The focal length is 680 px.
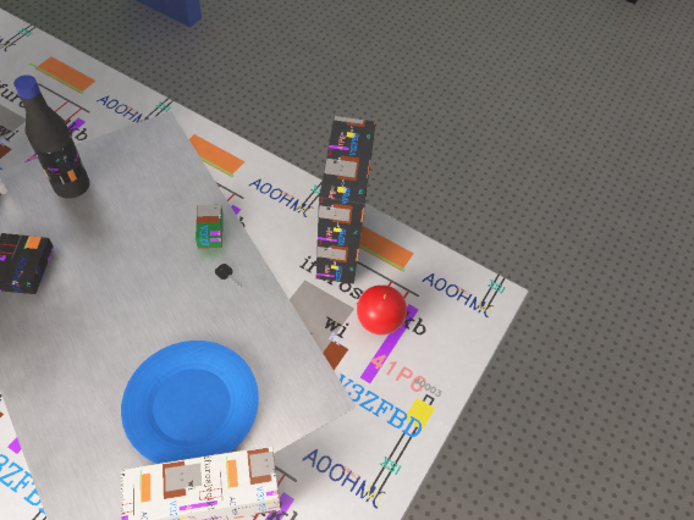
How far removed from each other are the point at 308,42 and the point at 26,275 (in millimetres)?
1855

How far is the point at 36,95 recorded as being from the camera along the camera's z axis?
988mm

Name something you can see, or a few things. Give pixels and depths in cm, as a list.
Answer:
- box (343,198): 92.0 cm
- bottle (51,142): 104.5 cm

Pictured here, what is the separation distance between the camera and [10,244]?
1.070 meters

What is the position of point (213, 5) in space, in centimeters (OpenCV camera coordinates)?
(-53.3, -101.7, 272.6)

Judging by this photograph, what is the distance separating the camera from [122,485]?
840 mm

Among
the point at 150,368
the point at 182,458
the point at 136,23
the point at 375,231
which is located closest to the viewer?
the point at 182,458

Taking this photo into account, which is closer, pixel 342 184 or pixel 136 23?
pixel 342 184

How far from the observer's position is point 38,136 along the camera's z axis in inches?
40.70

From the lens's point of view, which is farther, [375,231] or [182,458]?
[375,231]

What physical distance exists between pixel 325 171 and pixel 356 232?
3.92 inches

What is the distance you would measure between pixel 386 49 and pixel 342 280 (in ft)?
5.851

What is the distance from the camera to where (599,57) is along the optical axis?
2.698m

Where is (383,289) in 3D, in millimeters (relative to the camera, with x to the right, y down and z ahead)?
(54, 45, 1016)

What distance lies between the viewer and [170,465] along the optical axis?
2.808 ft

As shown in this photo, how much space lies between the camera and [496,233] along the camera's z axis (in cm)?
220.1

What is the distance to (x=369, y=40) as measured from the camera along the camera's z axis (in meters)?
2.669

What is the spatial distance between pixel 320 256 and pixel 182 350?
0.249 m
